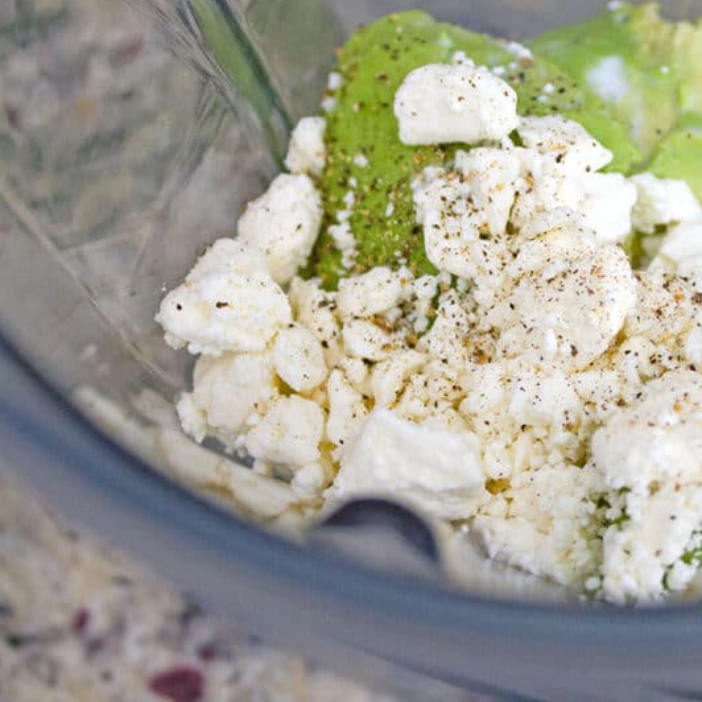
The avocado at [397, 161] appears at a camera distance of 26.2 centimeters.
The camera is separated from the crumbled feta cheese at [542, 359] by 24.0 centimeters.
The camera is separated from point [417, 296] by 25.5 centimeters.
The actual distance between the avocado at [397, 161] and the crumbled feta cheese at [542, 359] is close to 4.2 centimeters.
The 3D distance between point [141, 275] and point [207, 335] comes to 1.5 centimeters.
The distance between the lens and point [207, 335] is 24.4 centimeters.
